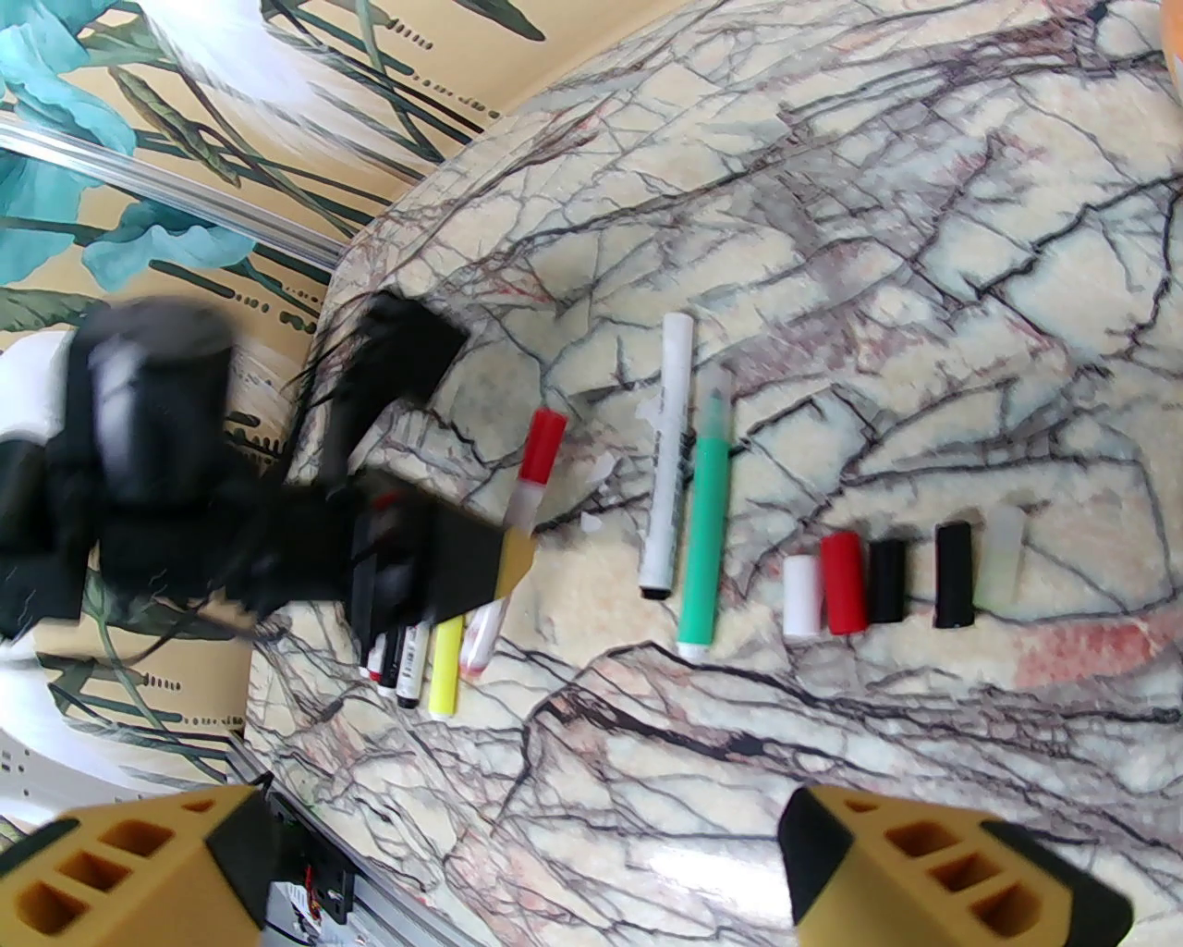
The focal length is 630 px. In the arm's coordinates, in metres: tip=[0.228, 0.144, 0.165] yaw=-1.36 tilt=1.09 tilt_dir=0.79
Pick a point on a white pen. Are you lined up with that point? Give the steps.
White pen: pixel (670, 453)
Where the gripper would land if lowered vertically: (861, 712)
Offset right in the image ≈ -0.076 m
Offset up in the image ≈ 0.126 m
Image right, in the arm's axes = (cos(yaw), sin(yaw)) = (cos(-1.36), sin(-1.36)) = (0.209, -0.978)
Image up, in the arm's axes = (-sin(yaw), cos(yaw)) = (0.978, 0.209)
Move = offset right × image right + offset up × image up = -0.076 × (0.209, -0.978) + 0.126 × (0.978, 0.209) = (0.107, 0.101) m
New position = tip + move = (0.228, 0.144) + (0.107, 0.101) = (0.335, 0.245) m
Distance to move = √(0.107² + 0.101²) = 0.147 m
Lined up (within 0.02 m)? 0.147 ≥ 0.02, so no
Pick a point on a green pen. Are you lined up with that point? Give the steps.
Green pen: pixel (708, 536)
Where the gripper would land if lowered vertically: (861, 712)
Offset right in the image ≈ -0.061 m
Offset up in the image ≈ 0.083 m
Image right, in the arm's axes = (cos(yaw), sin(yaw)) = (cos(-1.36), sin(-1.36)) = (0.209, -0.978)
Image up, in the arm's axes = (-sin(yaw), cos(yaw)) = (0.978, 0.209)
Move = offset right × image right + offset up × image up = -0.061 × (0.209, -0.978) + 0.083 × (0.978, 0.209) = (0.068, 0.077) m
New position = tip + move = (0.228, 0.144) + (0.068, 0.077) = (0.296, 0.221) m
Distance to move = √(0.068² + 0.077²) = 0.103 m
Lined up (within 0.02 m)? 0.103 ≥ 0.02, so no
